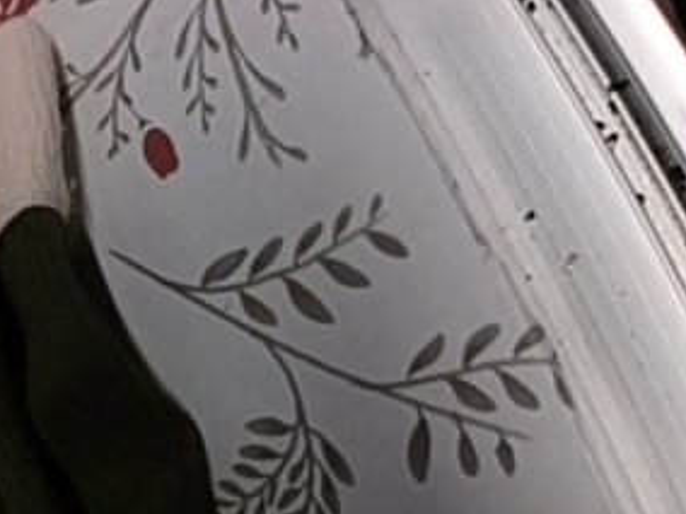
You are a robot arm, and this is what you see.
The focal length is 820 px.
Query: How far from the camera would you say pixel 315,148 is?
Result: 11.4cm
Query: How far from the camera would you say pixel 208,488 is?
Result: 11.6cm
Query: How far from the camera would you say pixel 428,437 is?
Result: 10.5cm
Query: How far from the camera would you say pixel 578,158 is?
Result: 11.0cm
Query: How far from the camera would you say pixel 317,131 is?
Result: 11.4cm
